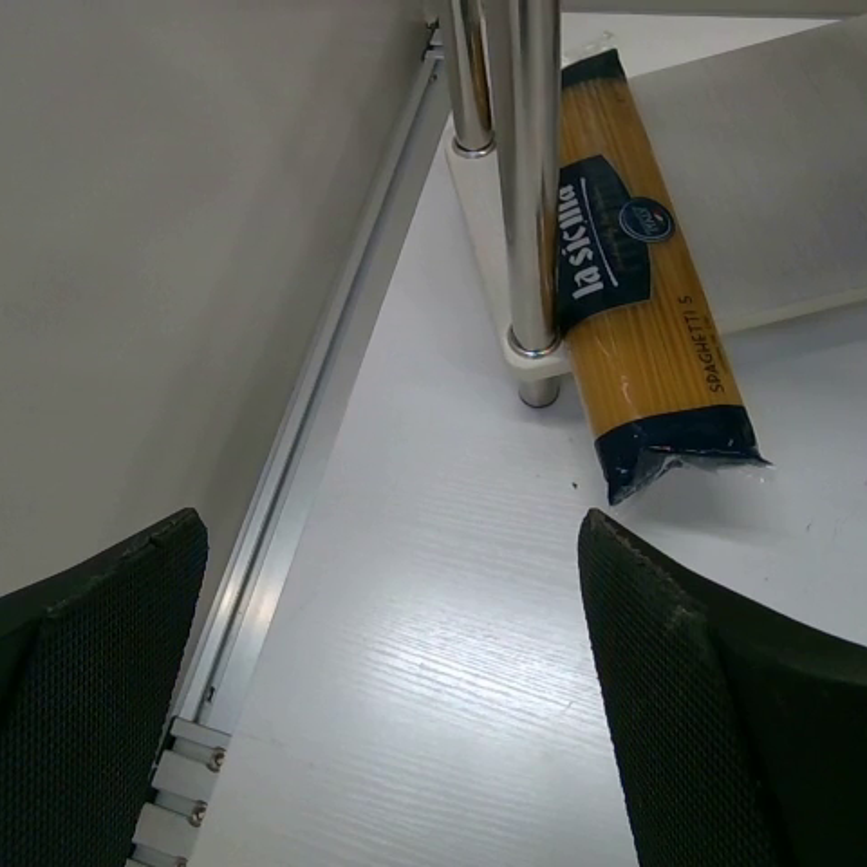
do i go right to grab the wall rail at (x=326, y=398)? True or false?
false

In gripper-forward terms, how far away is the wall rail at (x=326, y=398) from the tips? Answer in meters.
0.259 meters

